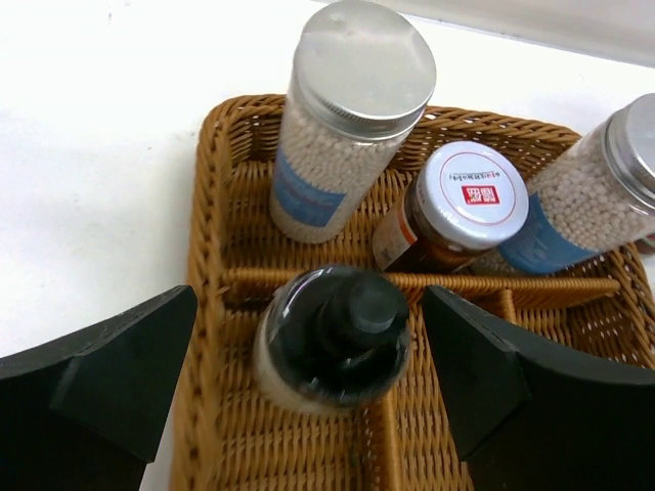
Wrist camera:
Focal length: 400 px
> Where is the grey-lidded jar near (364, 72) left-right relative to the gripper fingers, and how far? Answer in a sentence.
I need to move sideways to line up with the grey-lidded jar near (364, 72), and the move is 2.2 cm to the right.
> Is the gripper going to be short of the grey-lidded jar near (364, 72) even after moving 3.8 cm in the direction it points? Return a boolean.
True
